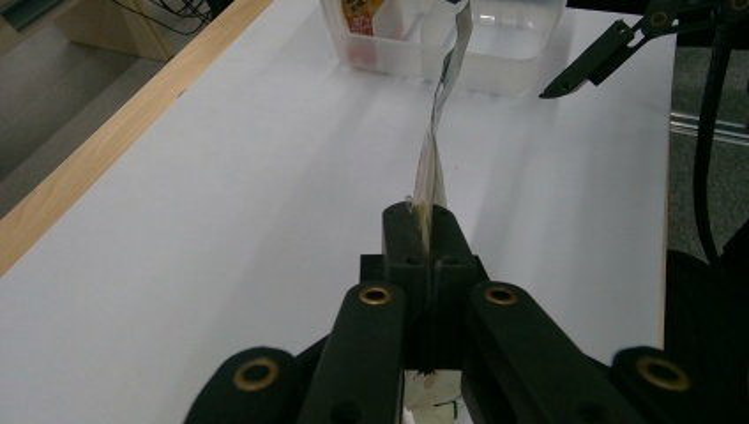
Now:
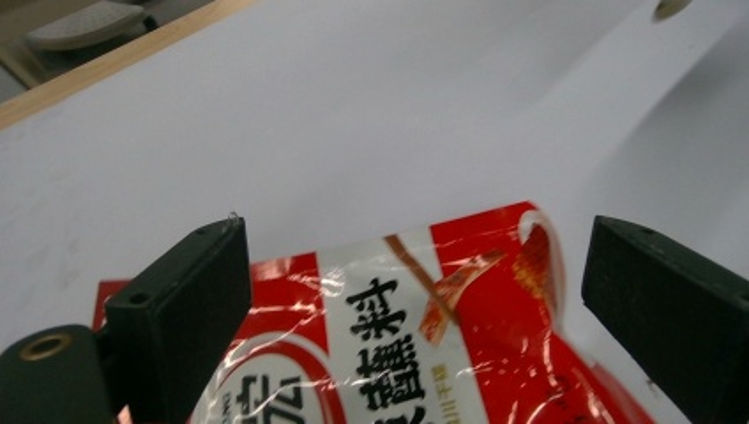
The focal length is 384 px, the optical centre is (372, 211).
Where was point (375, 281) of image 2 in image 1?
out of view
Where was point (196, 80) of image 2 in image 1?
[31, 333]
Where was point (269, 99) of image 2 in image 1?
[120, 335]
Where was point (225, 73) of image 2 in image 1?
[62, 314]
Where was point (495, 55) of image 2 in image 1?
[314, 219]
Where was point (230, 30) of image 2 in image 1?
[52, 254]
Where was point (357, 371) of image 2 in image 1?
out of view
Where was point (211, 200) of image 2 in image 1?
out of view
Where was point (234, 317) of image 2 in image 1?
on the gripper
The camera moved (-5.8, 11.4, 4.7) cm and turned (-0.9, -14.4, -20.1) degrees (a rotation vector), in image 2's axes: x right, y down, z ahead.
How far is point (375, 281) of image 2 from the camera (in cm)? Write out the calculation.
Match in image 1: out of view, so can't triangulate
Depth ≈ 18.2 cm
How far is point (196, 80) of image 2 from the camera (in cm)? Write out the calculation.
Match in image 1: (31, 333)
Lens distortion: small
Without the rotation = (31, 333) rotated by (0.9, 14.4, 20.1) degrees = (159, 218)
Parallax in y = 218 - 80 = 138 px
Pixels from centre = 218 - 211 = 7 px
Depth = (focal length × move down - pixels from centre × move ahead) / parallax = (384 × 11.4 - 7 × 4.7) / 138 = (4377.6 - 32.9) / 138 = 4344.7 / 138 = 31.5 cm
